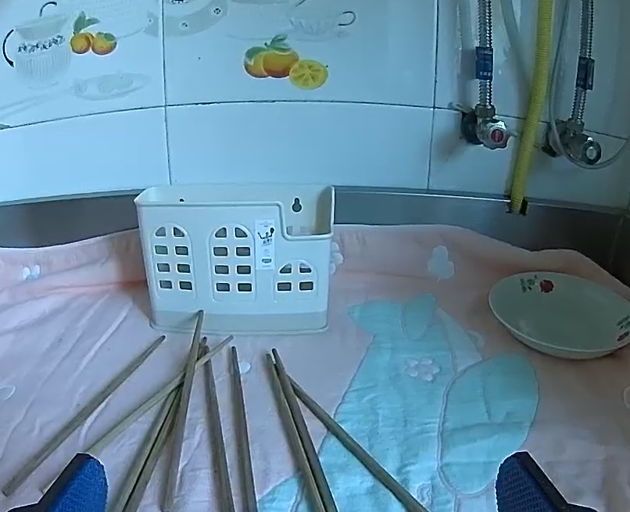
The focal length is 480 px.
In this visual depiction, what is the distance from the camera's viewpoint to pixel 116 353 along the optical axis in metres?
0.449

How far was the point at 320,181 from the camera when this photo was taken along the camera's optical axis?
0.607 m

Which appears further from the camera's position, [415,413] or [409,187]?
[409,187]

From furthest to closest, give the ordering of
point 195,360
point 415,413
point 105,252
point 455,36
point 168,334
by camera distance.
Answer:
point 105,252
point 455,36
point 168,334
point 195,360
point 415,413

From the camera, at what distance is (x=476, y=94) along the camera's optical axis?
56.5cm

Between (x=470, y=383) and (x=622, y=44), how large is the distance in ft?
1.706

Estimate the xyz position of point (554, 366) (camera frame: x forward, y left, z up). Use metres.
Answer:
(0.441, -0.247, -0.105)

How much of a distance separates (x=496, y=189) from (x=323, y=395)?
1.251ft

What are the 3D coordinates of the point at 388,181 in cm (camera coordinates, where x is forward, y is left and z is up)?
(60.9, -9.4, 9.6)

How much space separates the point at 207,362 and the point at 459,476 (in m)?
0.253

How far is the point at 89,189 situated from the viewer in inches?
23.52

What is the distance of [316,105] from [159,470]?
1.451ft

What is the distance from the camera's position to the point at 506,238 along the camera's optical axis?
0.609 metres

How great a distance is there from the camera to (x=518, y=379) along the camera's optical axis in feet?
1.394

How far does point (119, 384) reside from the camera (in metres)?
0.403

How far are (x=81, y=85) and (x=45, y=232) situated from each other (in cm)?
20.7

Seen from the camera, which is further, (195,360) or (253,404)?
(195,360)

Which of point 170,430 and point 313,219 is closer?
point 170,430

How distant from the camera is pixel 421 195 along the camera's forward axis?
593mm

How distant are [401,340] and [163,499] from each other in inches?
11.47

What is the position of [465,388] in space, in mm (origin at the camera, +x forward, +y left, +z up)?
(414, -139, -118)

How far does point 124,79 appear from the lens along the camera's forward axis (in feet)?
1.787

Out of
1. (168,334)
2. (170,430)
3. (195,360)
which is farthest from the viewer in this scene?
(168,334)
